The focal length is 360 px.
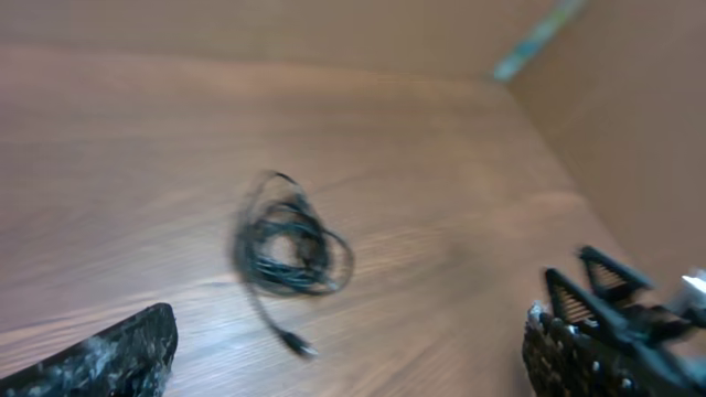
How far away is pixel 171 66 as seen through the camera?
0.549 m

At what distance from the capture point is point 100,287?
1.193 ft

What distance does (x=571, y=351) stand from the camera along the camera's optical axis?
74 mm

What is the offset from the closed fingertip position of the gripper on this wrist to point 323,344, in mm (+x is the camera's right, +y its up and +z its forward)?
(-36, -143, 339)

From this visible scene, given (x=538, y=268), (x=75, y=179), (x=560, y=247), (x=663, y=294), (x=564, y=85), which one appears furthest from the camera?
(x=564, y=85)

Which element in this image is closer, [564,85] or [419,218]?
[419,218]

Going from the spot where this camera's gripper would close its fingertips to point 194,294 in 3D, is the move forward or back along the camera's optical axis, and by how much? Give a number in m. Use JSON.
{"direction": "forward", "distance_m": 0.303}

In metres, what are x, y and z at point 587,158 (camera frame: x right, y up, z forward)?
(0.592, 0.104, 0.902)

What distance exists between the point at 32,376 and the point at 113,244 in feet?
1.277

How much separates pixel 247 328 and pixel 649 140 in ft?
2.989

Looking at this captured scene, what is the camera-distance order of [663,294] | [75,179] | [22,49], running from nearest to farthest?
[75,179] < [22,49] < [663,294]

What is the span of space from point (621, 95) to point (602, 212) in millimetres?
281

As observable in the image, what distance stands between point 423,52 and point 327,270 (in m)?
0.576

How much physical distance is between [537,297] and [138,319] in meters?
0.693

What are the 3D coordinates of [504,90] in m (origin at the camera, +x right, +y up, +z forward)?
(0.434, 0.312, 1.028)

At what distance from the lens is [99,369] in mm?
67

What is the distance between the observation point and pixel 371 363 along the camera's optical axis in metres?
0.447

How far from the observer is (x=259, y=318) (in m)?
0.417

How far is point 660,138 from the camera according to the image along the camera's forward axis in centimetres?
77.4

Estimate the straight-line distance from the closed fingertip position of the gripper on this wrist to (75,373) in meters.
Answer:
0.058

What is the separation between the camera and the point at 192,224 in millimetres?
438

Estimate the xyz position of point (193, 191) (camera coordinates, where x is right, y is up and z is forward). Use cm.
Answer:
(-20.7, 1.0, 46.1)

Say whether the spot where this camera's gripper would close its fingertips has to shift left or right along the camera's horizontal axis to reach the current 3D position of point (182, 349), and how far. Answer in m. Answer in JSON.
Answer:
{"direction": "left", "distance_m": 0.176}

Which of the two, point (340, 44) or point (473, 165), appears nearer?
point (340, 44)

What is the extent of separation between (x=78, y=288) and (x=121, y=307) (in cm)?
4.4

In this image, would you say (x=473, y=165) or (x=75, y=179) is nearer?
(x=75, y=179)

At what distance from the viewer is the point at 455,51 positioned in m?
0.857
